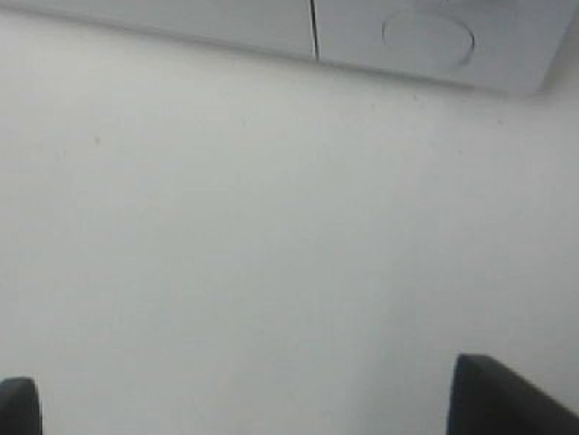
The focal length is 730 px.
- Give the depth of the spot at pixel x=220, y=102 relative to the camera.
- It's 32.8 centimetres away.
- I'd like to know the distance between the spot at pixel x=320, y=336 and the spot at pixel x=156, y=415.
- I'd say 7.1 centimetres.
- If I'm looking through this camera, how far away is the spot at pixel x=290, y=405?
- Looks like 28.1 centimetres.
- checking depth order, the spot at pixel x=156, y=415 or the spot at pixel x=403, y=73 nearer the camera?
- The spot at pixel x=156, y=415, I think.
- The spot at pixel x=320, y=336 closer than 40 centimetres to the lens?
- yes
